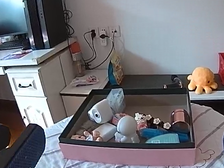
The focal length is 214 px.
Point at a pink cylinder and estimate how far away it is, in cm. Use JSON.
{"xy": [179, 118], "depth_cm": 46.6}
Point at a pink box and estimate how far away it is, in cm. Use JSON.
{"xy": [129, 153], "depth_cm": 39.0}
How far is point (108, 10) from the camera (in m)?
1.555
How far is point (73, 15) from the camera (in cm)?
161.9
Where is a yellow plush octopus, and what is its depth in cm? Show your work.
Pixel: (201, 78)
Opposite edges: (189, 81), (215, 79)
Size in pixels = √((215 − 189)² + (81 − 79)²) = 26 px
Actual size ≈ 16.9 cm
Depth = focal length × actual size / size in pixels = 214 × 16.9 / 26 = 139.1 cm
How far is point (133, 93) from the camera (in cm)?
60.7
